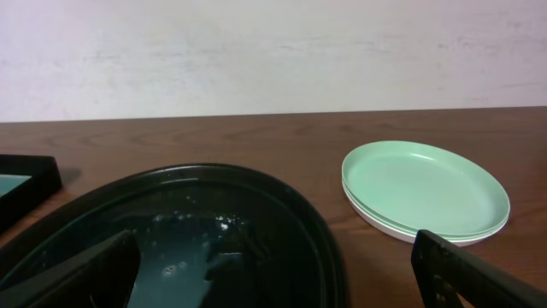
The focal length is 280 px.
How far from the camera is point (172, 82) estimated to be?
1.949 feet

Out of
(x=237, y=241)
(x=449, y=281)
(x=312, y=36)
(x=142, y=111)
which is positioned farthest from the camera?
(x=142, y=111)

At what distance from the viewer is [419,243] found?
92 millimetres

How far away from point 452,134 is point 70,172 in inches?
26.18

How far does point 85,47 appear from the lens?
0.569m

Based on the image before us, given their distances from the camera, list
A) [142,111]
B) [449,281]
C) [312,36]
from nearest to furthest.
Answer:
[449,281], [312,36], [142,111]

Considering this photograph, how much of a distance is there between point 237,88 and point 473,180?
17.45 inches

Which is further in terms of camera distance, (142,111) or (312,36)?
(142,111)

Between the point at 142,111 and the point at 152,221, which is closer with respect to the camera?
the point at 152,221

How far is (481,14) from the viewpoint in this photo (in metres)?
0.482

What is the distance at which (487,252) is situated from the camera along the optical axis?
278 millimetres

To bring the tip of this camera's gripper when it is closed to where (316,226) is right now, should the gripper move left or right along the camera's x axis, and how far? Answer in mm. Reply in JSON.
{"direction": "right", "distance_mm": 49}

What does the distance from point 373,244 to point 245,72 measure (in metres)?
0.413

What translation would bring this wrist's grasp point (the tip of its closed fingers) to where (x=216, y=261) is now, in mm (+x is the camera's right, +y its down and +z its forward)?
(-56, 77, 192)

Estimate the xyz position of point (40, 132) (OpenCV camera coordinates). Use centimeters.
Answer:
(-52.0, -4.7, 61.9)

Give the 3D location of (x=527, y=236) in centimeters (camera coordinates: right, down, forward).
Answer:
(27.2, 8.9, 29.1)

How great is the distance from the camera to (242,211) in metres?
0.346

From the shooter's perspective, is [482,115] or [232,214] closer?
[232,214]

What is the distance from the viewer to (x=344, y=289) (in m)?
0.237

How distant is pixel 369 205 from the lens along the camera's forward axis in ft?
1.023

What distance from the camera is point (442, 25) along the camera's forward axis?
496mm

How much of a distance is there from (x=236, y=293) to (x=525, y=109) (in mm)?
660

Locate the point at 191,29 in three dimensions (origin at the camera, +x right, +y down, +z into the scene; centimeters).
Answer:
(-15.4, -24.0, 53.6)

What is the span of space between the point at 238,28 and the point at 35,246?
1.495ft

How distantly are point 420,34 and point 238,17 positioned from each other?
0.338 metres

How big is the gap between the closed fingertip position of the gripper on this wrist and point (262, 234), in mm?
226

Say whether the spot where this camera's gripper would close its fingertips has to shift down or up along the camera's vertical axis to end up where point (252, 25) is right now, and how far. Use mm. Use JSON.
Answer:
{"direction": "up", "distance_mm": 276}
